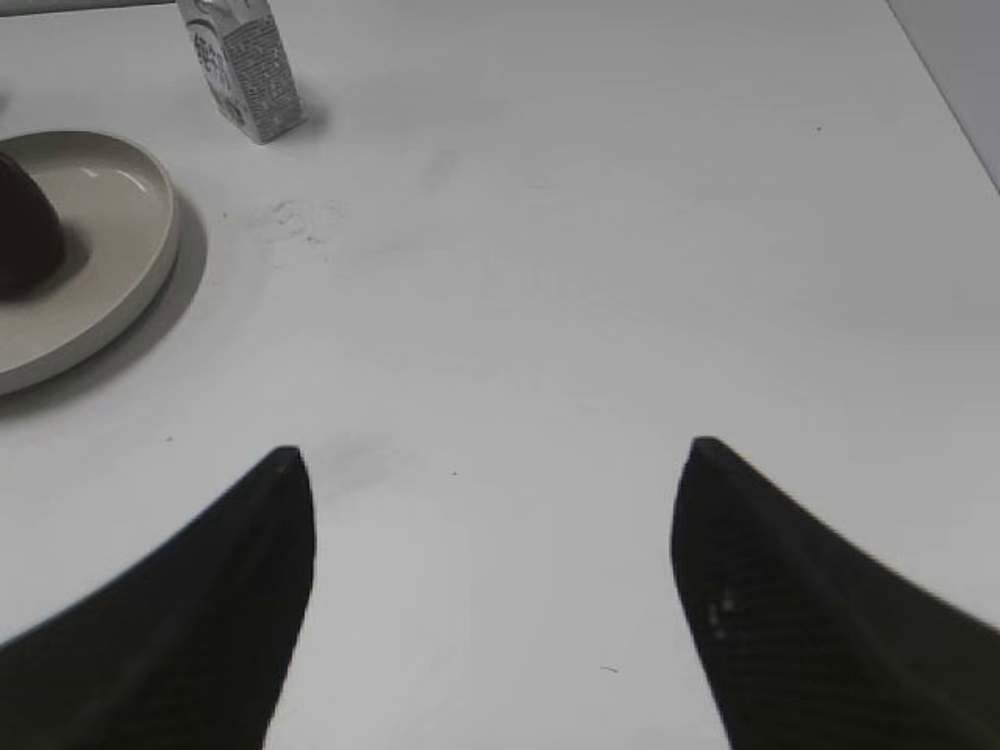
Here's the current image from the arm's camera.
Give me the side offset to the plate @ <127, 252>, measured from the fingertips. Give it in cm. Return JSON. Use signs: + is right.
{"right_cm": -22.8}
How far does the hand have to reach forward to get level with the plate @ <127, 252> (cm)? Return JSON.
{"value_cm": 38.0}
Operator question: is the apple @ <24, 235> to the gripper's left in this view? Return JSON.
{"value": true}
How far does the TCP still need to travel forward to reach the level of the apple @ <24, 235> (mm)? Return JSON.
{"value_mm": 346}
